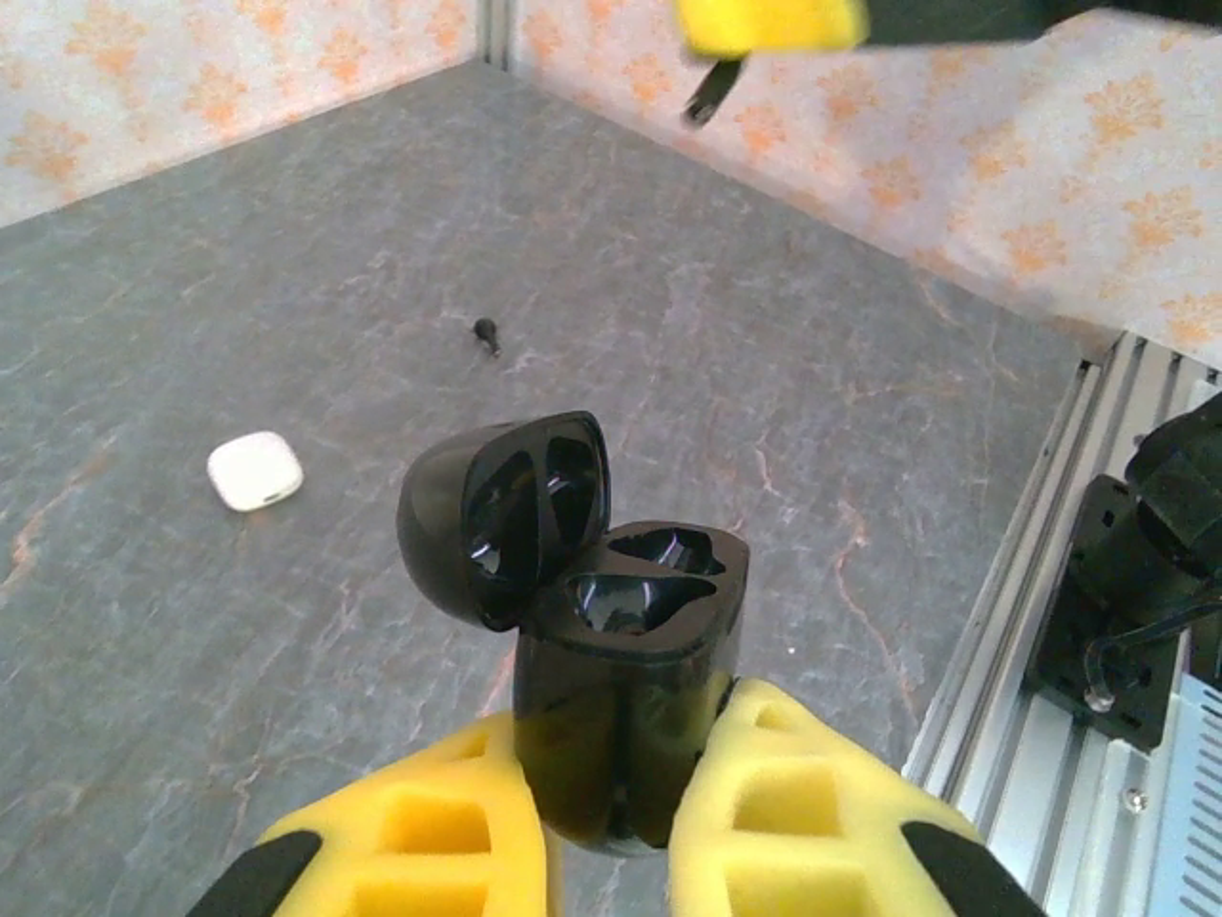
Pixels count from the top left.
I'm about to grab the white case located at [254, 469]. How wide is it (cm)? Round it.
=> 5 cm
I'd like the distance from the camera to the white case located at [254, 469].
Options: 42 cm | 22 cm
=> 42 cm
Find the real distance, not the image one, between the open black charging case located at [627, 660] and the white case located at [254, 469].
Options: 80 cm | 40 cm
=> 40 cm
